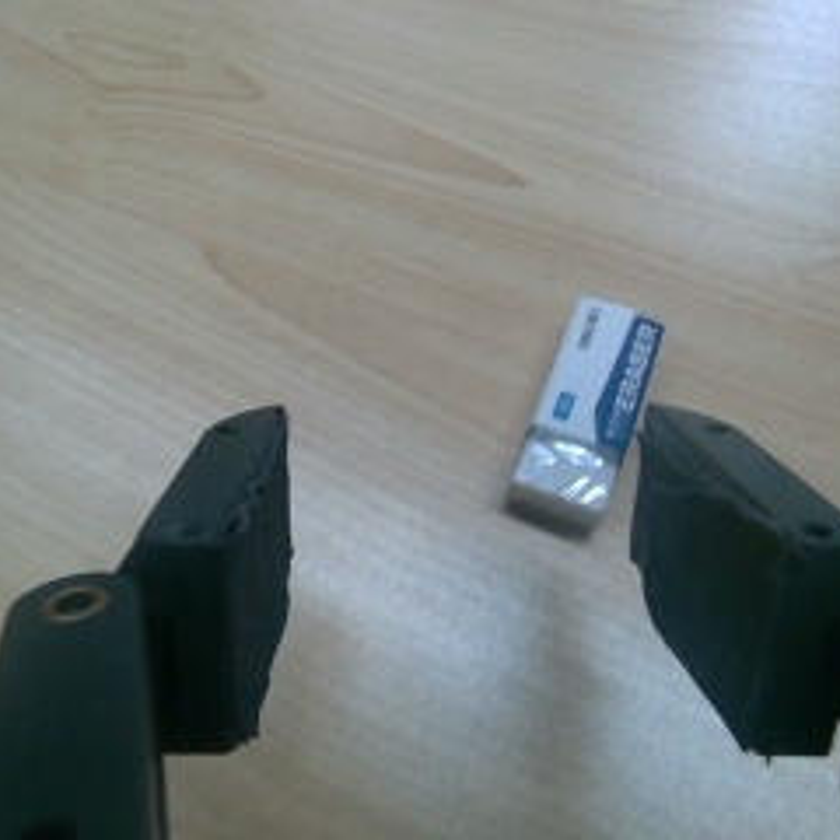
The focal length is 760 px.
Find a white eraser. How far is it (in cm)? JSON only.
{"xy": [593, 400], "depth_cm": 14.1}
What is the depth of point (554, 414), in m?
0.140
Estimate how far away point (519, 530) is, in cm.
14.0
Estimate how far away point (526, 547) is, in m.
0.138
